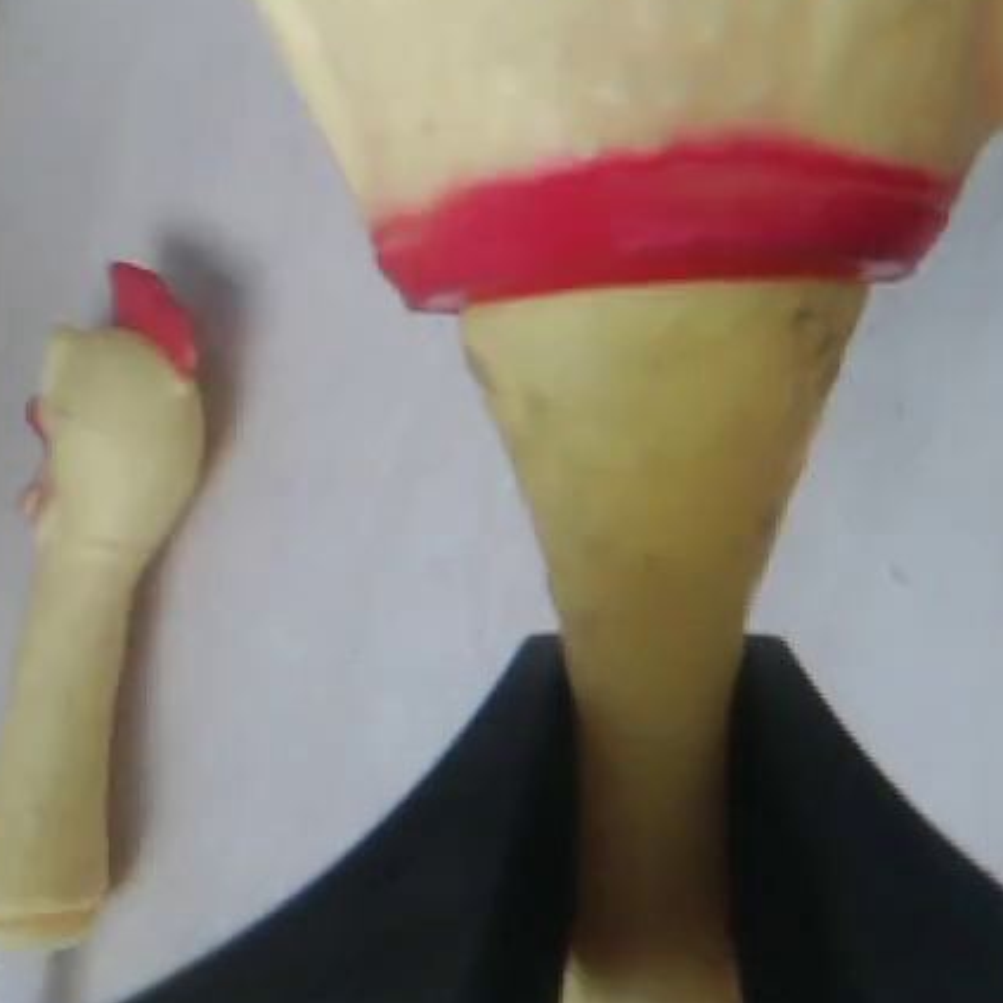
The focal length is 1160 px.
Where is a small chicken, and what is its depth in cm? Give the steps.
Pixel: (114, 412)
Opposite edges: (13, 946), (146, 273)
Size in the image = sqrt((146 - 13)**2 + (946 - 273)**2) = 686 px
Physical size ~ 16.6 cm
Depth = focal length * physical size / size in the image = 1160 * 16.6 / 686 = 28.1 cm
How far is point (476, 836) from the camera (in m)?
0.079
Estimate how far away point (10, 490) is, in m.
0.329
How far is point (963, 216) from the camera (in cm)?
30.1
